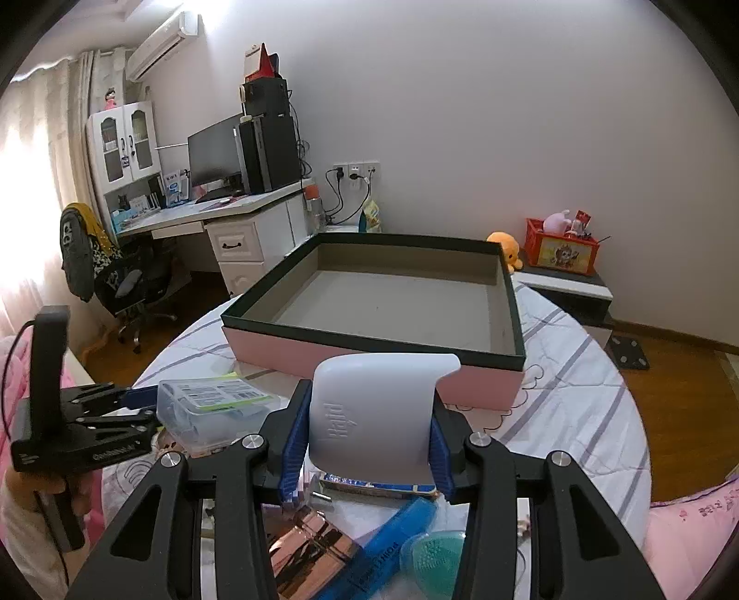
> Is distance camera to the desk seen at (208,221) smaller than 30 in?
No.
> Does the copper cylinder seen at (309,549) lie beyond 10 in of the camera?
No.
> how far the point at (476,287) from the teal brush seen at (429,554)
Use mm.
About 327 mm.
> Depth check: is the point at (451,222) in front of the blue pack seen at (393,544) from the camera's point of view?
No.
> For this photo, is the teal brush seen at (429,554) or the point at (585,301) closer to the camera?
The teal brush seen at (429,554).
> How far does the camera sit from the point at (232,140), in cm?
About 121.6 cm.
